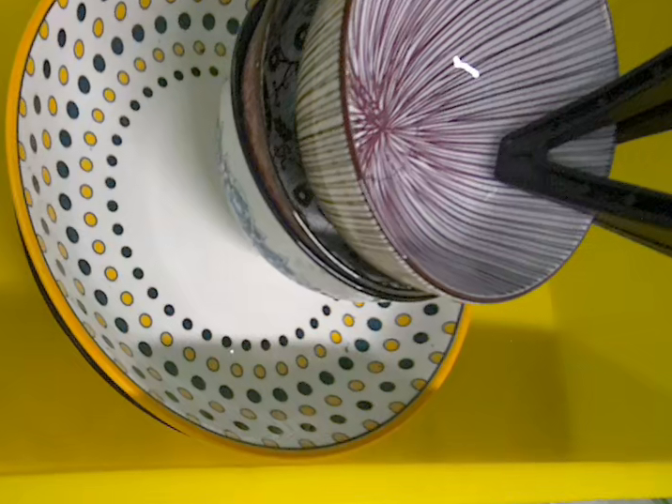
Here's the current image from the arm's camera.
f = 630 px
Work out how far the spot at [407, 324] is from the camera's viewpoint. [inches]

11.5 in

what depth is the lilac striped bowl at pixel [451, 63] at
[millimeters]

236 mm

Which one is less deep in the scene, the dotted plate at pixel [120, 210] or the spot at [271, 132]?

the spot at [271, 132]

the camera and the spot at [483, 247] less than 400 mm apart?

yes

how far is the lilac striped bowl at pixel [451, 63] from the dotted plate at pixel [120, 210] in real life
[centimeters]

12.1 cm

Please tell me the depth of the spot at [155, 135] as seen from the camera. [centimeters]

25.7 cm

